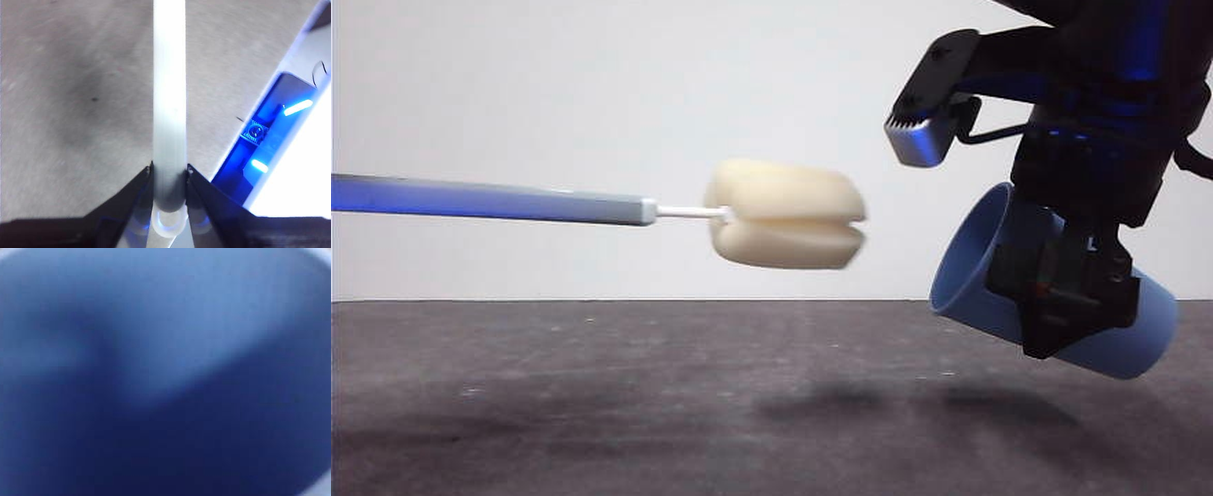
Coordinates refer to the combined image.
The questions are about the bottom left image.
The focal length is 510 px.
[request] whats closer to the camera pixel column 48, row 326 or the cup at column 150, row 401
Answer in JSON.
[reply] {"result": "pixel column 48, row 326"}
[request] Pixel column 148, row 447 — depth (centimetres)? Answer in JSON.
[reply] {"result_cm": 14.3}
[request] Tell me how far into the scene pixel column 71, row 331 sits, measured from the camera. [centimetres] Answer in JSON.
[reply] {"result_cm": 11.3}
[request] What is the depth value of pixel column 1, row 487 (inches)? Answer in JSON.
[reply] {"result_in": 4.1}
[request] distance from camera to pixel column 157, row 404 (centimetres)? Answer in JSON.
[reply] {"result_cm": 13.5}
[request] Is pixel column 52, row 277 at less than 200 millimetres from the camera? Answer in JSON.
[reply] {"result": true}
